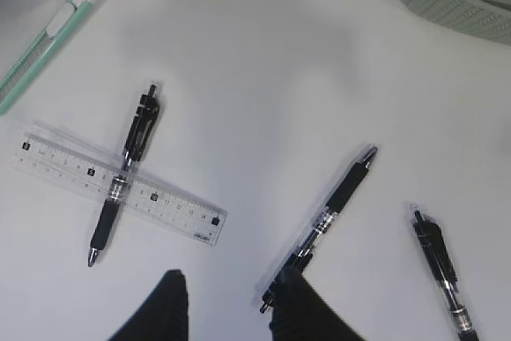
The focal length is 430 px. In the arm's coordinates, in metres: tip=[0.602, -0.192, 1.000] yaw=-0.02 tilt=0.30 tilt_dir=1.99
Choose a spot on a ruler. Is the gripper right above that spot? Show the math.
Ruler: at (172, 211)
Going straight down, the gripper lands at: (256, 180)
Offset right in the image ≈ -0.066 m
Offset up in the image ≈ -0.025 m
Image right, in the arm's axes = (cos(yaw), sin(yaw)) = (cos(-0.02), sin(-0.02)) = (1.000, -0.020)
Image up, in the arm's axes = (-sin(yaw), cos(yaw)) = (0.020, 1.000)
Move = offset right * image right + offset up * image up = -0.066 * (1.000, -0.020) + (-0.025) * (0.020, 1.000) = (-0.067, -0.024) m
Goal = tip + move = (0.602, -0.192) + (-0.067, -0.024) = (0.535, -0.216) m
Length of the move = sqrt((-0.067)^2 + (-0.024)^2) = 0.071 m
Lined up (within 0.02 m)? 0.071 >= 0.02, so no
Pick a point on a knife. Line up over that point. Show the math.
Knife: at (31, 53)
Going straight down, the gripper lands at: (256, 180)
Offset right in the image ≈ -0.175 m
Offset up in the image ≈ 0.095 m
Image right, in the arm's axes = (cos(yaw), sin(yaw)) = (cos(-0.02), sin(-0.02)) = (1.000, -0.020)
Image up, in the arm's axes = (-sin(yaw), cos(yaw)) = (0.020, 1.000)
Move = offset right * image right + offset up * image up = -0.175 * (1.000, -0.020) + 0.095 * (0.020, 1.000) = (-0.173, 0.099) m
Goal = tip + move = (0.602, -0.192) + (-0.173, 0.099) = (0.429, -0.093) m
Length of the move = sqrt((-0.173)^2 + 0.099^2) = 0.199 m
Lined up before the move (within 0.02 m)? 0.199 >= 0.02, so no
